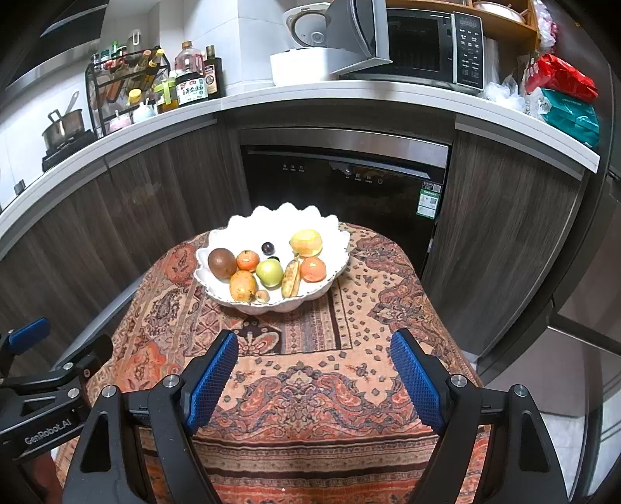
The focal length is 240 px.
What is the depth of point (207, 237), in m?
0.576
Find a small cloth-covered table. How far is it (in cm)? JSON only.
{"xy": [310, 387], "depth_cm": 28.7}
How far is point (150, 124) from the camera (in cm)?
40.3
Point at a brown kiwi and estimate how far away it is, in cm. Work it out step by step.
Position in the image: (222, 263)
Endpoints: (212, 273), (232, 253)
Apparent size = sqrt((232 - 212)^2 + (273 - 253)^2) = 28 px
Real size: about 5.1 cm
Distance from the camera = focal length * real size / apparent size = 240 * 5.1 / 28 = 43.7 cm
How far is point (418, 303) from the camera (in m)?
0.383
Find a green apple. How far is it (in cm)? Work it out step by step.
Position in the image: (269, 272)
Endpoints: (264, 260), (277, 287)
Apparent size = sqrt((277 - 264)^2 + (287 - 260)^2) = 30 px
Real size: about 5.0 cm
Distance from the camera = focal length * real size / apparent size = 240 * 5.0 / 30 = 40.0 cm
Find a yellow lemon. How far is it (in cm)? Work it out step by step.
Position in the image: (306, 242)
Endpoints: (290, 245), (322, 241)
Apparent size = sqrt((322 - 290)^2 + (245 - 241)^2) = 32 px
Real size: about 6.0 cm
Distance from the camera = focal length * real size / apparent size = 240 * 6.0 / 32 = 45.0 cm
